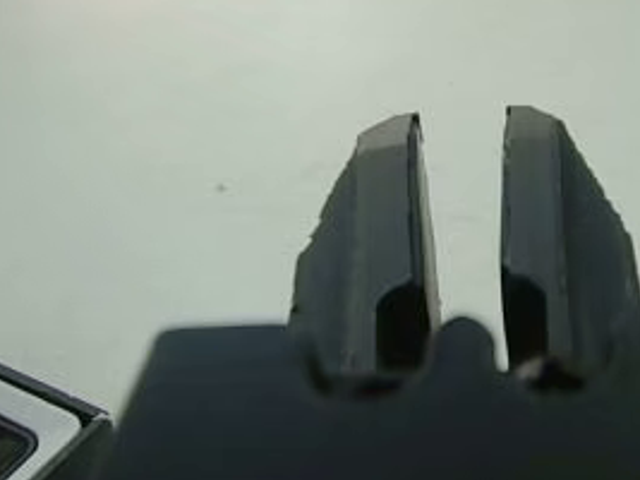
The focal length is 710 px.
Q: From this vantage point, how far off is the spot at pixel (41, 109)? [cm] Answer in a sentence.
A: The z-distance from the camera to the spot at pixel (41, 109) is 35.4 cm.
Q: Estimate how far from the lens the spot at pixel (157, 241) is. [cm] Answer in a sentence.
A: The scene depth at the spot at pixel (157, 241) is 27.3 cm.
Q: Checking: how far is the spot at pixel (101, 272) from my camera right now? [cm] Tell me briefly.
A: The depth of the spot at pixel (101, 272) is 25.9 cm.
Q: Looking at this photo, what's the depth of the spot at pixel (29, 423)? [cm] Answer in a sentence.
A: From the viewpoint of this photo, the spot at pixel (29, 423) is 18.6 cm away.
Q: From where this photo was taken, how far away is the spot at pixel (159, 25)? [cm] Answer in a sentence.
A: The range from the camera to the spot at pixel (159, 25) is 43.9 cm.
